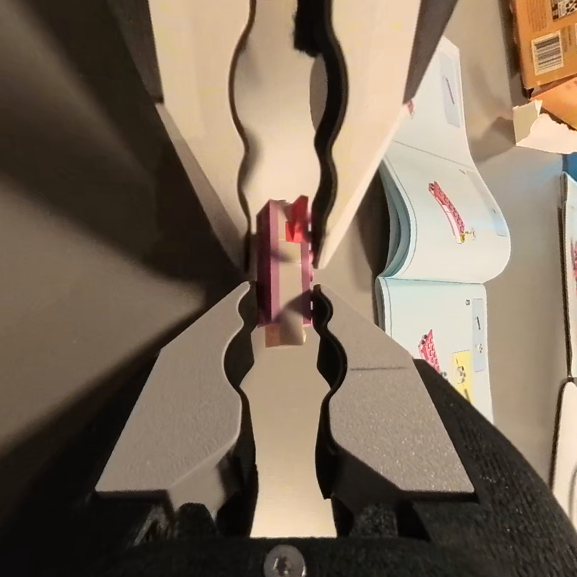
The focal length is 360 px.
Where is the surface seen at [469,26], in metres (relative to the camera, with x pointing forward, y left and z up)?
(0.324, -0.154, 0.218)

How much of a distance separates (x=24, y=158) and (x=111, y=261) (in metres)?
0.038

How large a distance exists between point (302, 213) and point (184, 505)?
4.18 inches

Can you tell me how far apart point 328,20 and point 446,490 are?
114 millimetres

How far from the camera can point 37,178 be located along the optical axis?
0.377 feet

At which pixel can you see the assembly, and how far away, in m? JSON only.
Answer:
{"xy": [284, 264], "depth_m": 0.136}

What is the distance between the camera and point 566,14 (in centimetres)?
34.6

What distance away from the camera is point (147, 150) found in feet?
0.452

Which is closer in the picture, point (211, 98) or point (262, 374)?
point (211, 98)

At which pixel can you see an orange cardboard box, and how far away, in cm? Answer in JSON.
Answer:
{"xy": [568, 9], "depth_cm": 34.5}

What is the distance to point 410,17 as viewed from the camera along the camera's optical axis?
0.338 feet

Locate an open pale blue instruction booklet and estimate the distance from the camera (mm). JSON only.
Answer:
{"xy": [448, 217], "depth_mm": 215}

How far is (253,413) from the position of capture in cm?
14.7

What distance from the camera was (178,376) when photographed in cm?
8.8

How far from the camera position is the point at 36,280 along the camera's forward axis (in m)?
0.110

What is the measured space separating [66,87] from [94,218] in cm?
4.3

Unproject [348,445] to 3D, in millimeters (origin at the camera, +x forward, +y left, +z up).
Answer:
(69, -12, -32)

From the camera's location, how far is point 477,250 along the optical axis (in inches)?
9.25
